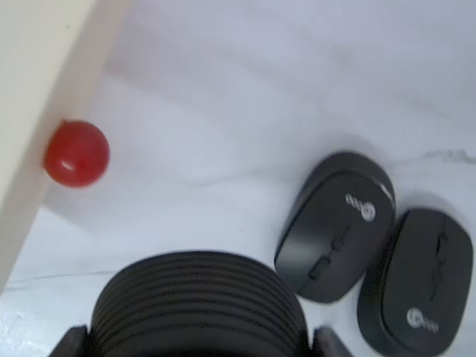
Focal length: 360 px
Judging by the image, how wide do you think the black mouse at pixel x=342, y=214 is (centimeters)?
6.2 centimeters
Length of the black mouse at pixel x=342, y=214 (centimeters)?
9.6 centimeters
